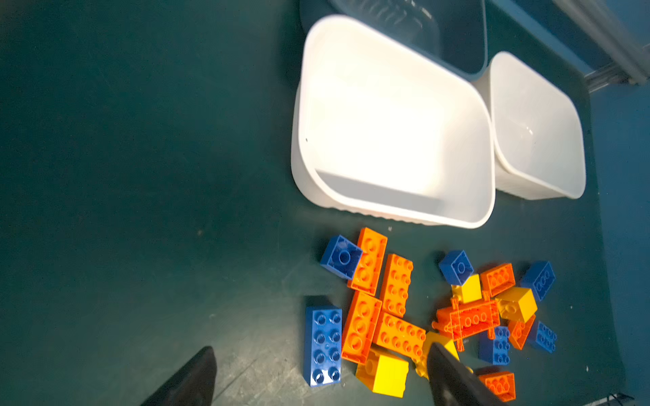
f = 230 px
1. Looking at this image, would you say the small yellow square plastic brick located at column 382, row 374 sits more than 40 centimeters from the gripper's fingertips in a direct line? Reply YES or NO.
NO.
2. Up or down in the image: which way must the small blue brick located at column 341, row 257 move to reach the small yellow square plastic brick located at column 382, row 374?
Down.
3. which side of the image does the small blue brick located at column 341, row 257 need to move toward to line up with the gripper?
Left.
